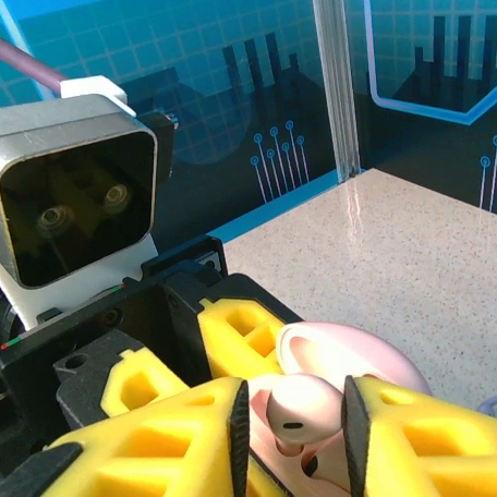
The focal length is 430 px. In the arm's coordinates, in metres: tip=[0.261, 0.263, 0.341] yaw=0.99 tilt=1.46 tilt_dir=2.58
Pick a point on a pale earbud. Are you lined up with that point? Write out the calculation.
Pale earbud: at (304, 404)
Where the gripper would land if lowered vertically: (296, 398)
Offset right in the picture ≈ 0.002 m
Offset up in the picture ≈ -0.003 m
Picture right, in the arm's axes = (cos(yaw), sin(yaw)) = (cos(0.99), sin(0.99)) = (0.549, 0.836)
Picture up, in the arm's axes = (-sin(yaw), cos(yaw)) = (-0.836, 0.549)
Move = offset right × picture right + offset up × picture up = 0.002 × (0.549, 0.836) + (-0.003) × (-0.836, 0.549) = (0.004, 0.000) m
Target = tip + move = (0.261, 0.263) + (0.004, 0.000) = (0.265, 0.263) m
Distance to move = √(0.004² + 0.000²) = 0.004 m
Lined up (within 0.02 m)? 0.004 < 0.02, so yes
